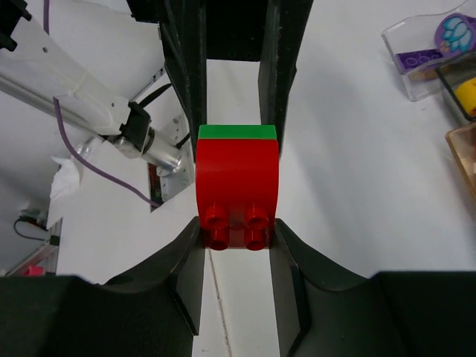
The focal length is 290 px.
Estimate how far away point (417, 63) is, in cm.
36.8
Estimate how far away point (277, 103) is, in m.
0.132
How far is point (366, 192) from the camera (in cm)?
37.5
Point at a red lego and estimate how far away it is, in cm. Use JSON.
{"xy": [236, 187], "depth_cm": 10.8}
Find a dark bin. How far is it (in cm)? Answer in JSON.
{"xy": [460, 83], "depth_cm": 32.0}
